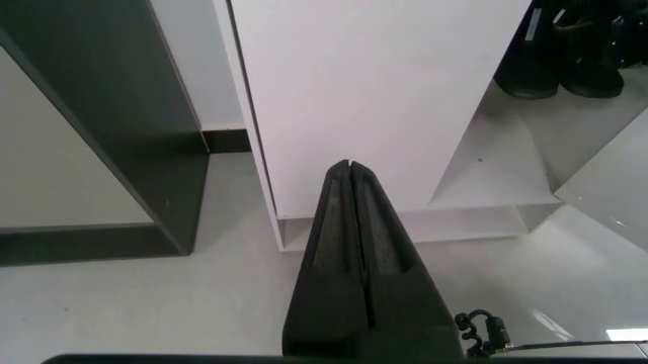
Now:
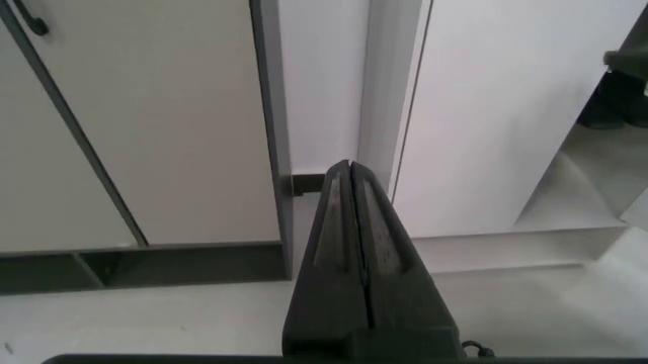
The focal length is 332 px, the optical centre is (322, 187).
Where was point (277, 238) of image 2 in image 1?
[151, 220]
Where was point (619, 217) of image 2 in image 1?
[553, 193]
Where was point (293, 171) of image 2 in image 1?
[202, 127]
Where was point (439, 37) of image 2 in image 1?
out of view
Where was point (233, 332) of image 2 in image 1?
[121, 314]
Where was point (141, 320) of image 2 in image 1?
[21, 301]
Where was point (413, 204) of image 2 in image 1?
[298, 185]
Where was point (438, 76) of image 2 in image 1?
[270, 31]
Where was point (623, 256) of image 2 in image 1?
[562, 226]
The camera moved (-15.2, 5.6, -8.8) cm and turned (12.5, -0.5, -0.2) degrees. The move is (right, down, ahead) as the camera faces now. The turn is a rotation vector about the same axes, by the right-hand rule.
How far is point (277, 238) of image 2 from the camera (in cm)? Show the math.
Same point in image 1: (151, 220)
Lens distortion: small
With the camera's turn undone = (151, 220) rotated by (-12.5, 0.5, 0.2) degrees = (146, 295)
Parallax in x = 146 - 277 = -131 px
Pixels from centre = 146 - 322 = -176 px
Depth = (focal length · move right - pixels from centre · move ahead) / parallax = (332 · (-15.2) - (-176) · (-8.8)) / (-131) = (-5046.4 - 1548.8) / (-131) = -6595.2 / (-131) = 50.3 cm
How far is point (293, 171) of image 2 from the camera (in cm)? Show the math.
Same point in image 1: (202, 127)
Lens distortion: small
With the camera's turn undone = (202, 127) rotated by (-12.5, 0.5, 0.2) degrees = (207, 200)
Parallax in x = 207 - 293 = -86 px
Pixels from centre = 207 - 322 = -115 px
Depth = (focal length · move right - pixels from centre · move ahead) / parallax = (332 · (-15.2) - (-115) · (-8.8)) / (-86) = (-5046.4 - 1012) / (-86) = -6058.4 / (-86) = 70.4 cm
